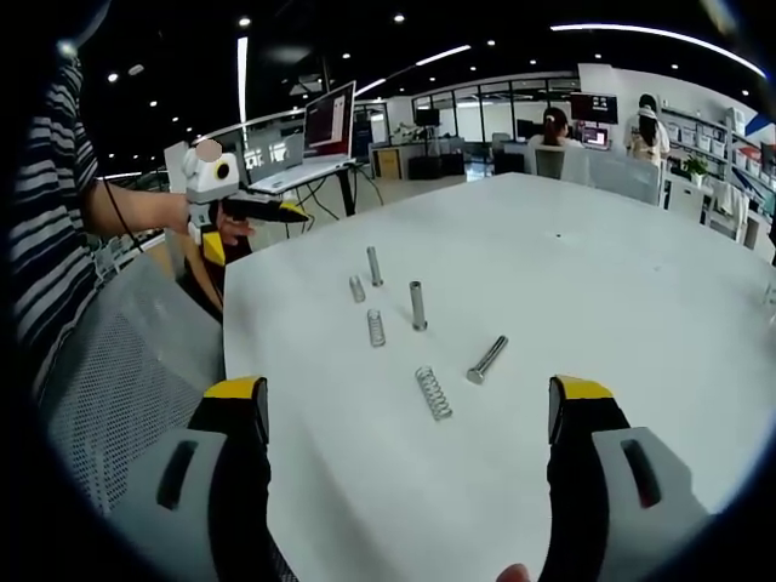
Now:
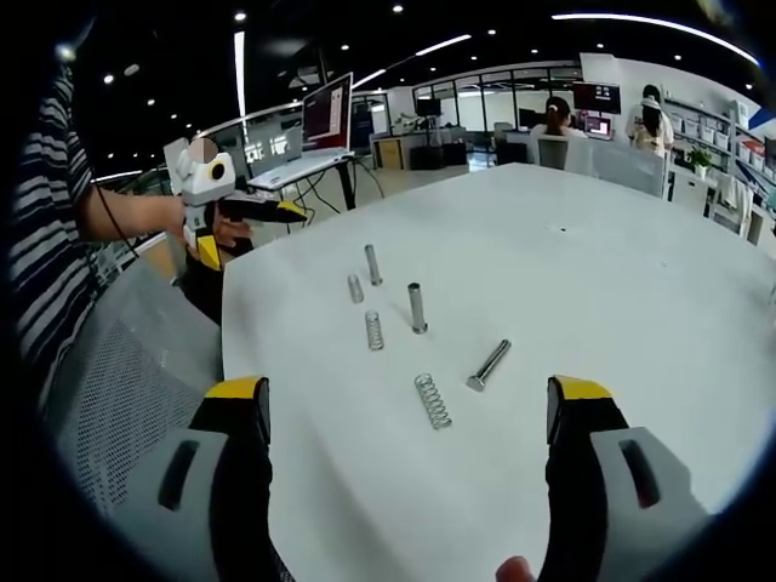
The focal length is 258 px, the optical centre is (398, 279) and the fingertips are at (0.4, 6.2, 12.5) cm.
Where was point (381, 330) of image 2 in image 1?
[382, 327]
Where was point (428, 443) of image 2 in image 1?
[427, 436]
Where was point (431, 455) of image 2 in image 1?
[429, 448]
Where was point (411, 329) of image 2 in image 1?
[412, 326]
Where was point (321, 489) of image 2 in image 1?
[318, 492]
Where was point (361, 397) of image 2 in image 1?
[363, 390]
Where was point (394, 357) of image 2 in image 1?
[395, 353]
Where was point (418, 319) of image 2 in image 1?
[419, 317]
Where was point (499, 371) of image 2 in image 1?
[497, 365]
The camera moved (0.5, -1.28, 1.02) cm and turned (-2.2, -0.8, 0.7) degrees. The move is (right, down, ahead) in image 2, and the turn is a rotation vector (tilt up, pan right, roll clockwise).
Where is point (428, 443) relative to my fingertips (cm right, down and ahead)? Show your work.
In image 1: (427, 436)
Lens distortion: too large to triangulate
Depth by eye ≈ 17.3 cm
Right of the camera ≈ 2.3 cm
Down from the camera ≈ 13.0 cm
Offset = (right, down, depth) − fingertips = (2.3, 13.0, 17.3) − (0.4, 6.2, 12.5) = (1.9, 6.8, 4.8) cm
If I closed now, would that point be between the fingertips? no
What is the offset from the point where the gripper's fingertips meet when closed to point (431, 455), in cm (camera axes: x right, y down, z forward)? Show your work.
In image 1: (429, 448)
Lens distortion: too large to triangulate
Depth by eye ≈ 16.3 cm
Right of the camera ≈ 2.5 cm
Down from the camera ≈ 13.6 cm
Offset = (right, down, depth) − fingertips = (2.5, 13.6, 16.3) − (0.4, 6.2, 12.5) = (2.1, 7.4, 3.8) cm
If I closed now, would that point be between the fingertips? no
